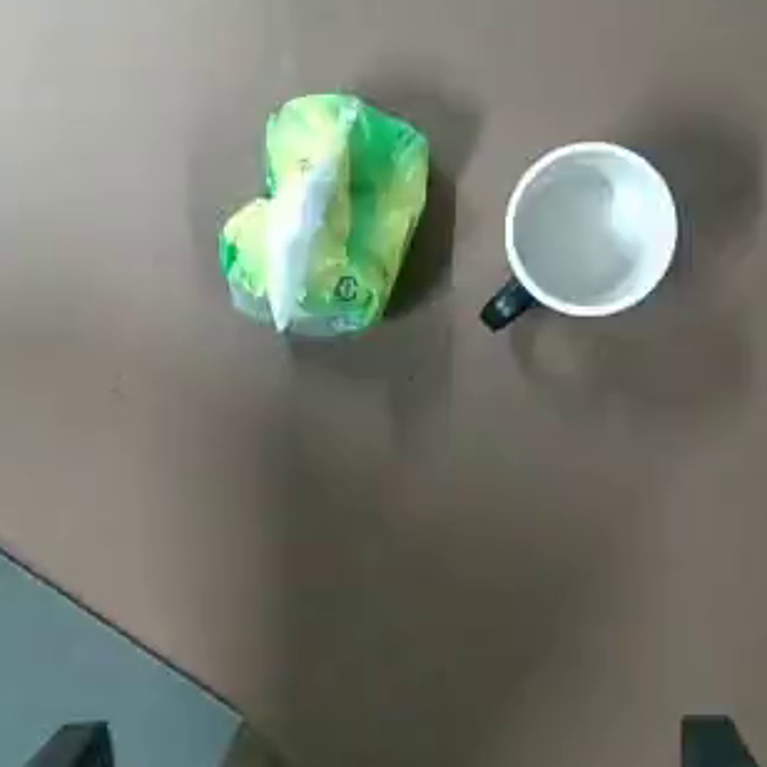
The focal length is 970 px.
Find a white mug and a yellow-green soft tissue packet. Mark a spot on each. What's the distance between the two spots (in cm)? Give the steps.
White mug: at (591, 217), depth: about 61.2 cm
Yellow-green soft tissue packet: at (315, 250), depth: about 53.9 cm
Difference in the image plane: about 16.7 cm
Depth difference = 61.2 - 53.9 = 7.3 cm
Straight-line distance = sqrt(difference in the image plane^2 + depth difference^2) = sqrt(16.7^2 + 7.3^2) = 18.2 cm
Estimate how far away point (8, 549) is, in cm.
63.8
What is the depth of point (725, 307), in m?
0.623
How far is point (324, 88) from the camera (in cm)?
60.8
